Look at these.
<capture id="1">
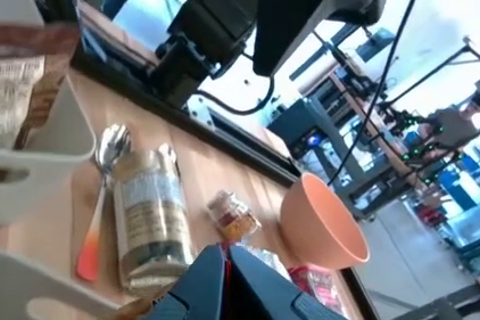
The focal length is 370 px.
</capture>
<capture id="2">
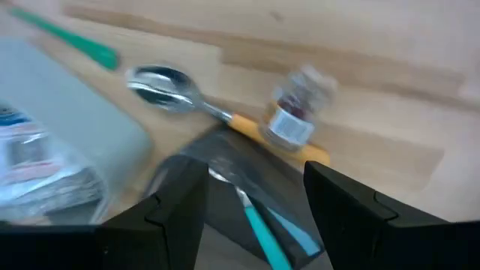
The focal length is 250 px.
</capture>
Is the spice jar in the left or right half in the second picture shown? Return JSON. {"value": "right"}
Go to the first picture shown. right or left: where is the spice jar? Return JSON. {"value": "left"}
